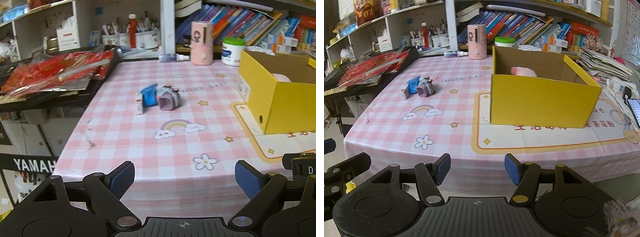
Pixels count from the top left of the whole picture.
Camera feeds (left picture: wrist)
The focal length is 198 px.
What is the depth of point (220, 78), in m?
0.641
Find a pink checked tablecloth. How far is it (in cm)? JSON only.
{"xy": [158, 145], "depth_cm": 36.2}
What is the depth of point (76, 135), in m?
0.377
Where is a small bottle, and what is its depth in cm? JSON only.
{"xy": [173, 57], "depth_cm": 76.0}
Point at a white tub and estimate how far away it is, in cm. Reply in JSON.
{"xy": [233, 52], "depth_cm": 71.5}
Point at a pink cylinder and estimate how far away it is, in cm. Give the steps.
Location: (202, 42)
Edge pixels: (190, 43), (213, 43)
Size in pixels = 213 - 190 = 23 px
Physical size: about 8.6 cm
Distance = focal length * physical size / size in pixels = 198 * 8.6 / 23 = 74.0 cm
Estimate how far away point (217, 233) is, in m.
0.054
